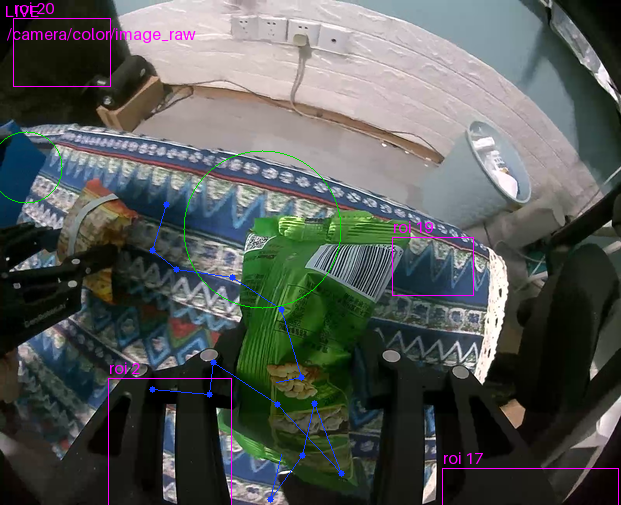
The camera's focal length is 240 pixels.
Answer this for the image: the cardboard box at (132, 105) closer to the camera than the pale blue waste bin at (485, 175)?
No
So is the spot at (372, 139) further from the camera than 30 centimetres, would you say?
Yes
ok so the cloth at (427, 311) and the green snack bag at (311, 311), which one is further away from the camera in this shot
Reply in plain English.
the cloth
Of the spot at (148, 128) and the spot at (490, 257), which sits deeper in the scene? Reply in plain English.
The farther one is the spot at (148, 128).
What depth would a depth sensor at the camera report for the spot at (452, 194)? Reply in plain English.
51.3 centimetres.
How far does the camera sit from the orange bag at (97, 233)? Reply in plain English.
Looks like 13.2 centimetres.
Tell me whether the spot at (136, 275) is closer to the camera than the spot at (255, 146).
Yes
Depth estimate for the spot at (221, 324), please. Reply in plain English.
Somewhere near 17.6 centimetres.
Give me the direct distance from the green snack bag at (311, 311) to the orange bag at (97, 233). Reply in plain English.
Estimated: 16.9 centimetres.
